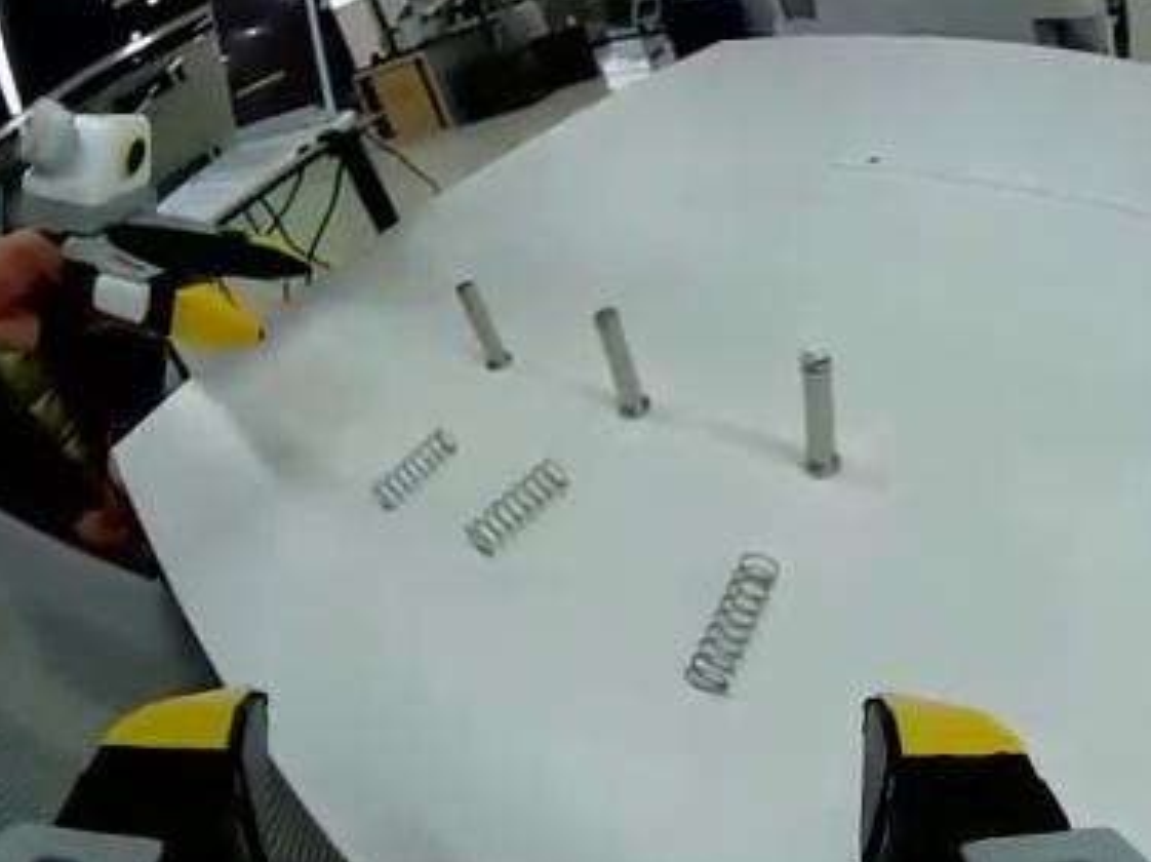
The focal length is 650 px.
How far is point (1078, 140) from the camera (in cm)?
41.7
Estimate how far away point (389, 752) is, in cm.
22.6
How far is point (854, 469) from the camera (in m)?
0.257
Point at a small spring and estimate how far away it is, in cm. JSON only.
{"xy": [543, 484], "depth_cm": 31.4}
